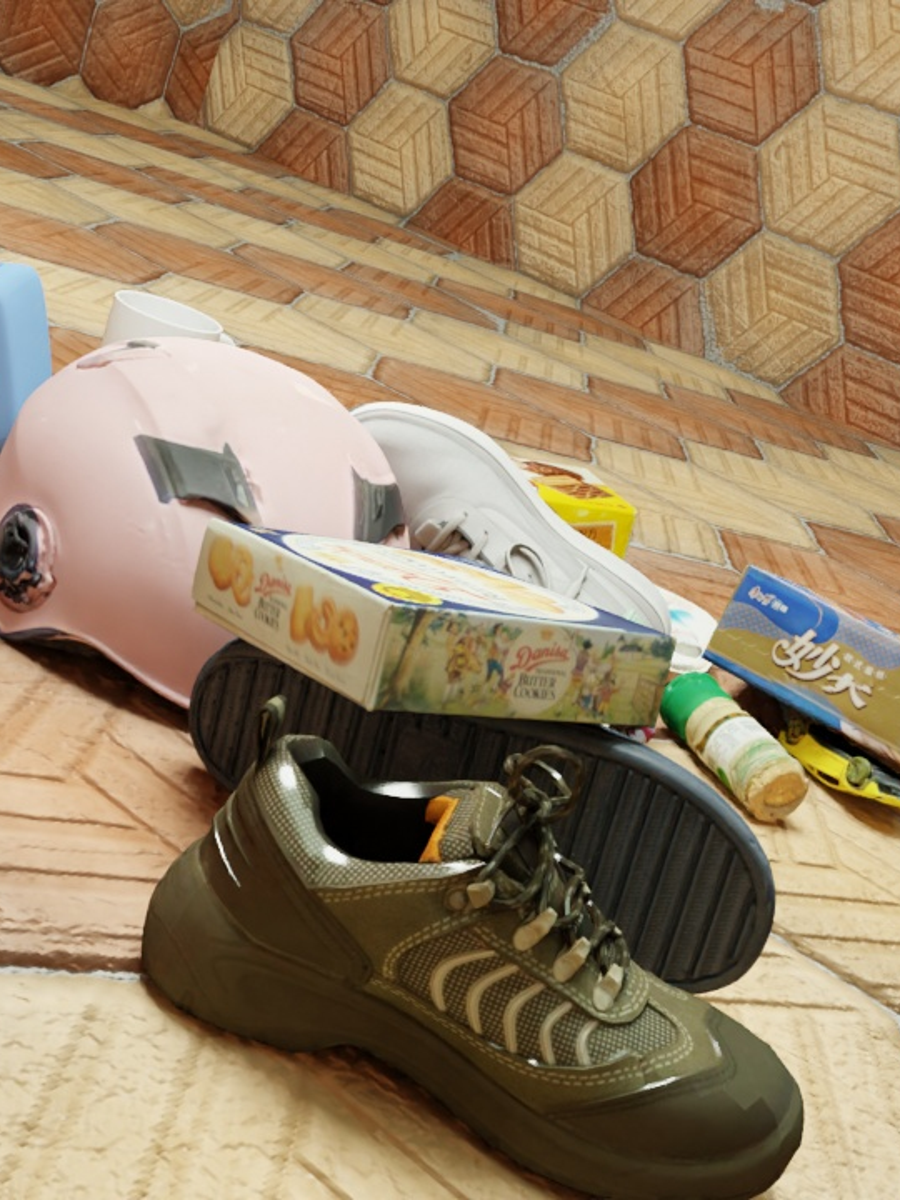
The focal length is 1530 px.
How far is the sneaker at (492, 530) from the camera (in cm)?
90.6
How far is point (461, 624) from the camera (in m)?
0.605
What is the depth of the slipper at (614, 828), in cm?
66.2
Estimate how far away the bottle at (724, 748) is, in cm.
89.7
